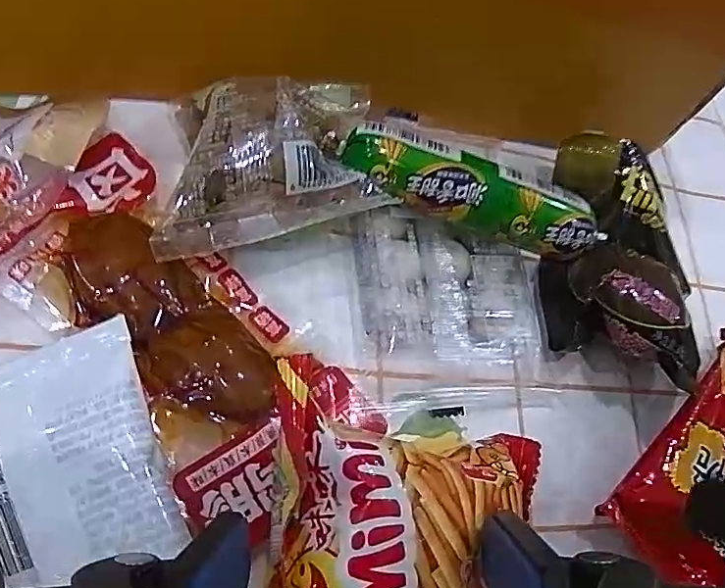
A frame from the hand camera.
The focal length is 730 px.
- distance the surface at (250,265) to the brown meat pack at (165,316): 3.9 cm
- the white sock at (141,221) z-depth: not in frame
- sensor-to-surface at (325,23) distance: 22.2 cm
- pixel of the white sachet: (48,443)
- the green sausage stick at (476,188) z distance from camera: 22.1 cm
